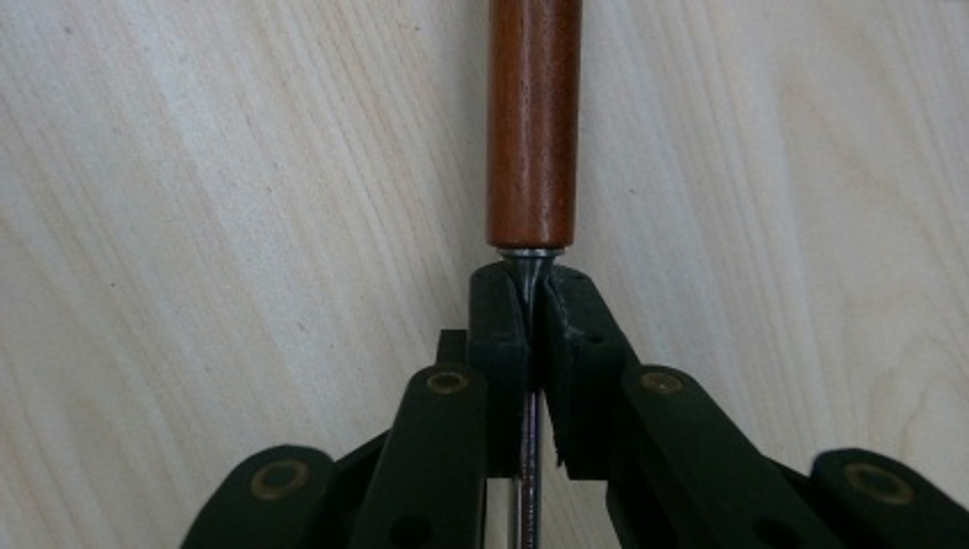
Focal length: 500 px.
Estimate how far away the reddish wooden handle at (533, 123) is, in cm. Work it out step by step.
Physical size ≈ 1.5 cm
Edges: (489, 122), (576, 125)
Size in the image = √((576 − 489)² + (125 − 122)²) = 87 px
Depth = focal length × physical size ÷ size in the image = 500 × 1.5 ÷ 87 = 8.6 cm
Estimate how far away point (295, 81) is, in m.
0.107
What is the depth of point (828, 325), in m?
0.126
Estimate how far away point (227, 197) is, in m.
0.108
